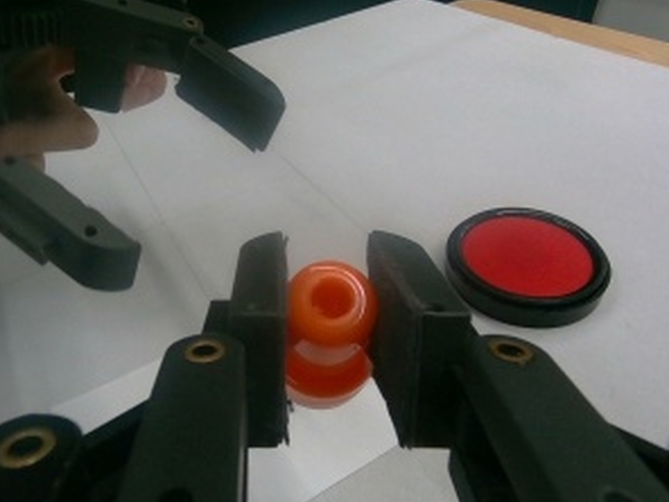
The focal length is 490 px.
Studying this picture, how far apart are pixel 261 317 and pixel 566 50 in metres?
0.46

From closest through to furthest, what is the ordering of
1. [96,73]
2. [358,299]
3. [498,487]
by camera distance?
[498,487], [358,299], [96,73]

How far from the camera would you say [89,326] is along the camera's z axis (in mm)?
230

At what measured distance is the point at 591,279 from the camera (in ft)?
0.73

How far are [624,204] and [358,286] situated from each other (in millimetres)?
239

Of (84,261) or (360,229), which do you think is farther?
(360,229)

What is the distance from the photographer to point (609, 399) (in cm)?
19.3

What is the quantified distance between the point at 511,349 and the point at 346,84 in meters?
0.38

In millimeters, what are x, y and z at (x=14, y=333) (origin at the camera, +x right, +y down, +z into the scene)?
(-159, 41, 228)

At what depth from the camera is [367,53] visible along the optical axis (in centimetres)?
46.7

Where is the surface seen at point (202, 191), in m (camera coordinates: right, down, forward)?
(-0.086, -0.039, 0.312)

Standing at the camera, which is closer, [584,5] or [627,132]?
[627,132]

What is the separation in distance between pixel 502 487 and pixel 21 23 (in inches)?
6.76

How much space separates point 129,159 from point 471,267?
0.831ft

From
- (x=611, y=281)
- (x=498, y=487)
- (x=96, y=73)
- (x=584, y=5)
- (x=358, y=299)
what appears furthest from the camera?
(x=584, y=5)

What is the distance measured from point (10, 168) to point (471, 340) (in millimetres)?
105

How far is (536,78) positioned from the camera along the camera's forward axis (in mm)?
402

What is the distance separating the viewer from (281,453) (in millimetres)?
180

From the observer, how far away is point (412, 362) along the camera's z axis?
7.9 cm

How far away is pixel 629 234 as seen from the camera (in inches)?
10.23

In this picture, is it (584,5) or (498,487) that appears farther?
(584,5)

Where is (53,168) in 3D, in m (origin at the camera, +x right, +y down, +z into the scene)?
(-0.209, -0.061, 0.342)

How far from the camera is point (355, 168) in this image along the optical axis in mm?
321
